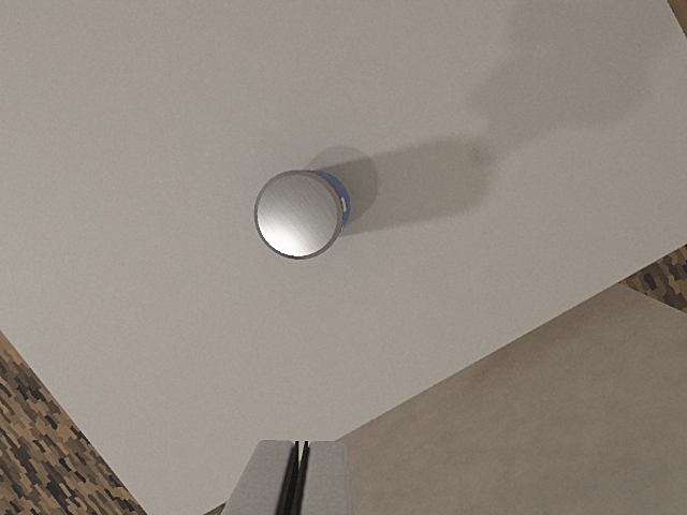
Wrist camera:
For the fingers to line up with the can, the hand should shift 1.1 inches left.
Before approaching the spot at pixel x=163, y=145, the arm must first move 7.3 inches left and 5.1 inches up.
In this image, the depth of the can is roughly 14.1 inches.
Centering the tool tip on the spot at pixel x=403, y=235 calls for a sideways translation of 2.7 inches right.
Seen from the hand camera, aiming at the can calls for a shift up.
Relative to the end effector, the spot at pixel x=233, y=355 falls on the left.
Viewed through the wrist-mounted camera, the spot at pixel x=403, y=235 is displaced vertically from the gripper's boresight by 1.4 inches up.
